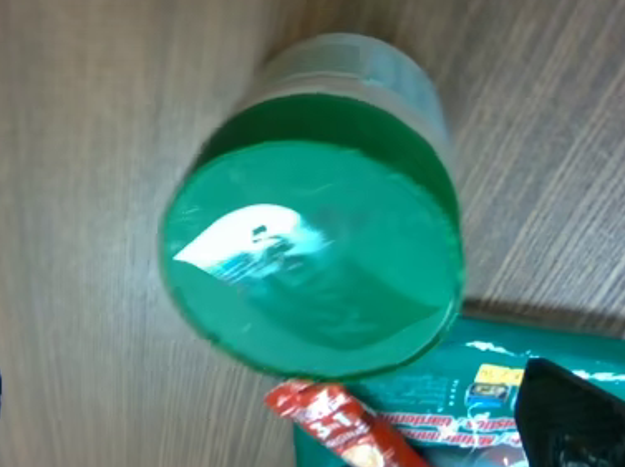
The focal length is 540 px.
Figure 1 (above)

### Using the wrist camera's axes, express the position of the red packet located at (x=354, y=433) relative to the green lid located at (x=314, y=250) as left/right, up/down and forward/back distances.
1.1 inches to the right, 3.6 inches down, 4.6 inches forward.

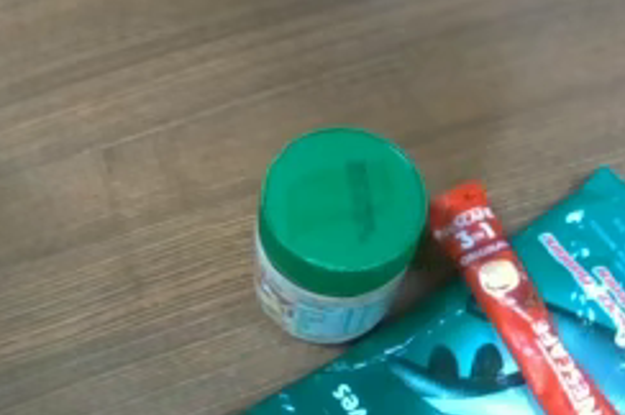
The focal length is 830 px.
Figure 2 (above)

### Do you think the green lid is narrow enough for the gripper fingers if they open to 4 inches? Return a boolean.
True

